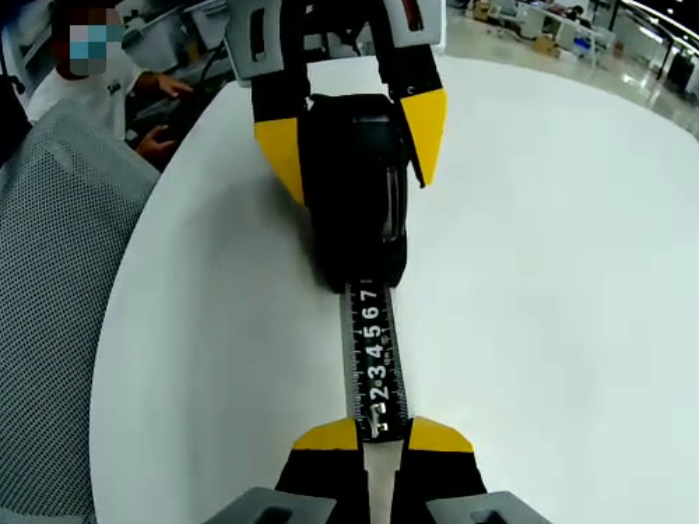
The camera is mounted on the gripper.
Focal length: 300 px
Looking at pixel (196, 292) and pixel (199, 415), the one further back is pixel (196, 292).
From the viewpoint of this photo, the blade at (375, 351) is 13.2 cm away.
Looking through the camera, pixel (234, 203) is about 21.0 cm away.
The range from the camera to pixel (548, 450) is 10.1 cm.
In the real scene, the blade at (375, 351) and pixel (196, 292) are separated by 11.8 cm, point to point.
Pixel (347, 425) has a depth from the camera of 9.2 cm.
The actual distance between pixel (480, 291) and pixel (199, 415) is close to 17.1 cm.
